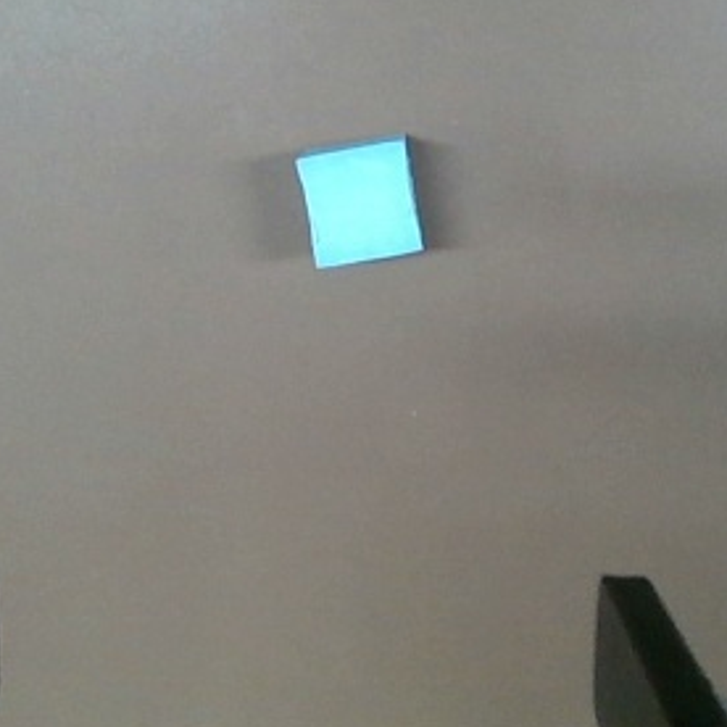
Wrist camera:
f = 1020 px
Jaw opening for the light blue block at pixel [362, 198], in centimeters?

6.0 centimeters

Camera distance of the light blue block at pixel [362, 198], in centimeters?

56.5 centimeters

